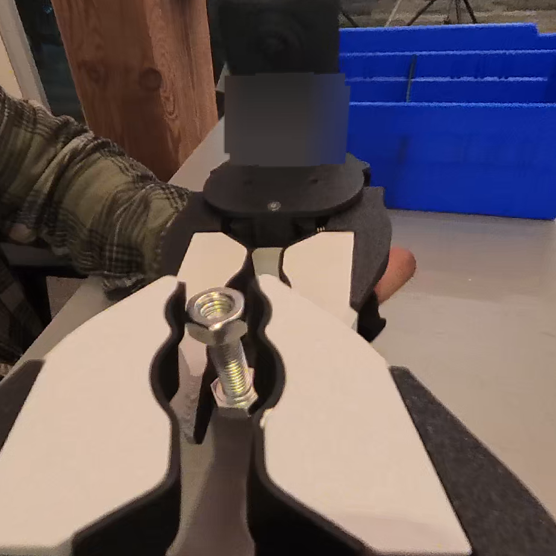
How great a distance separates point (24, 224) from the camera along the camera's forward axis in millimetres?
422

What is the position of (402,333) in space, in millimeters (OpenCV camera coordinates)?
(84, 44, 359)

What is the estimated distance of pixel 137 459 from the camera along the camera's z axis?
0.229 feet

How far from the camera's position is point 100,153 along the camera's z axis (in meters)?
0.42

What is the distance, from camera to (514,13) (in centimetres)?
382.3

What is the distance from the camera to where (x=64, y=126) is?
0.43 metres

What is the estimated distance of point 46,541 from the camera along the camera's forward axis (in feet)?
0.18

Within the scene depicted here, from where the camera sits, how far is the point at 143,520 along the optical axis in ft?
0.21

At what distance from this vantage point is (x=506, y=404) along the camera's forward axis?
310mm

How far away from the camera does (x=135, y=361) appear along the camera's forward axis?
9.0 cm
